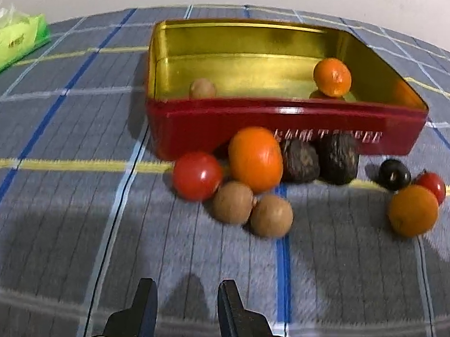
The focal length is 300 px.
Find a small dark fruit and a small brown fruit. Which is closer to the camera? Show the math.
Small dark fruit: pixel (393, 173), depth ≈ 17.7 cm
Small brown fruit: pixel (273, 213), depth ≈ 15.6 cm
Depths: 15.6 < 17.7
Closer: small brown fruit
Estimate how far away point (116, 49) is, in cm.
34.8
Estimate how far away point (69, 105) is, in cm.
26.8
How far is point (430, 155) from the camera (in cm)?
21.2
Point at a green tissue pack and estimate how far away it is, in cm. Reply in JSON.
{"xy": [11, 34], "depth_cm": 33.3}
